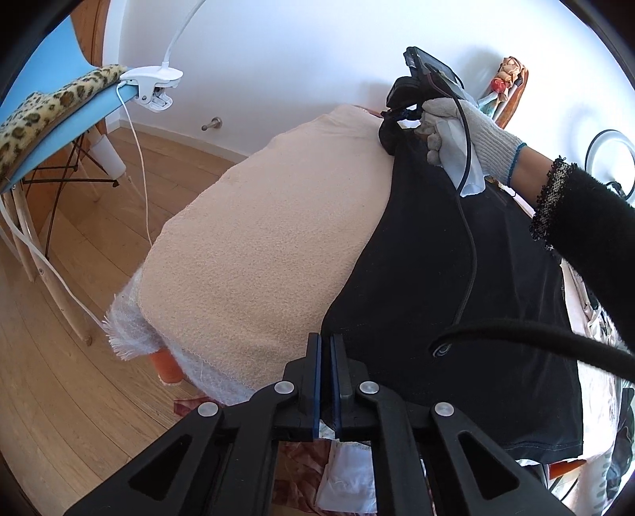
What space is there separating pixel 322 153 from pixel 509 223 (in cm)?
33.8

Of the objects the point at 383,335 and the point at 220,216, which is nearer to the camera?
the point at 383,335

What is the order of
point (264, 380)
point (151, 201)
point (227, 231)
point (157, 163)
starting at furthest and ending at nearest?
point (157, 163)
point (151, 201)
point (227, 231)
point (264, 380)

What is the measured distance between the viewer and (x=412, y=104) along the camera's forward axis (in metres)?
0.259

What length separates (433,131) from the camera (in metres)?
0.247

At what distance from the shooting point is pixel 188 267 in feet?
0.485

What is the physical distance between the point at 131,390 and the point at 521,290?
672 mm

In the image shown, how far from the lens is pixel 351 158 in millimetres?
279

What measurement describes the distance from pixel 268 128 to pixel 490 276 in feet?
2.439

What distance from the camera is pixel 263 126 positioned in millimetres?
667

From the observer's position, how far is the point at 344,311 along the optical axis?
5.72 inches

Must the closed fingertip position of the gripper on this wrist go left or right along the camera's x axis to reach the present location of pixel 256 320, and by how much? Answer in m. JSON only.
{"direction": "left", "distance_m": 0.038}

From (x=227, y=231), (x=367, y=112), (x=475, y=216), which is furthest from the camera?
(x=367, y=112)

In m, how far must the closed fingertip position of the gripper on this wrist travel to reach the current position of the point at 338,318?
0.018

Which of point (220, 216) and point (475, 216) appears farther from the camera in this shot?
point (475, 216)

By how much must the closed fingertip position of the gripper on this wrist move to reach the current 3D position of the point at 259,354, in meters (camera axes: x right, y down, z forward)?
(-0.035, 0.011, 0.001)

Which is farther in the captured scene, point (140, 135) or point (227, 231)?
point (140, 135)

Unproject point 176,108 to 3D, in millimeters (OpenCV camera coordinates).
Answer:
(-580, -664, 679)

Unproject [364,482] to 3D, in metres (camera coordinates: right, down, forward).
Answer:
(0.088, 0.423, 0.356)

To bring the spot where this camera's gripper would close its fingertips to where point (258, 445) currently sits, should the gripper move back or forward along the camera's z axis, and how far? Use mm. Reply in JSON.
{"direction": "back", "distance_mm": 81}

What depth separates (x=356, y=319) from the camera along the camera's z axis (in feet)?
0.476

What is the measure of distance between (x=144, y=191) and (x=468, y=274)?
2.884 feet

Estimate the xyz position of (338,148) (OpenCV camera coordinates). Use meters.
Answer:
(0.024, -0.164, 0.288)

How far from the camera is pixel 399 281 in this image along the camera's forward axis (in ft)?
0.565

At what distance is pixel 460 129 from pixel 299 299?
10.06 inches

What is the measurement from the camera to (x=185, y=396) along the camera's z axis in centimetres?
37.6

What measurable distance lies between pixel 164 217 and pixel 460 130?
731 mm
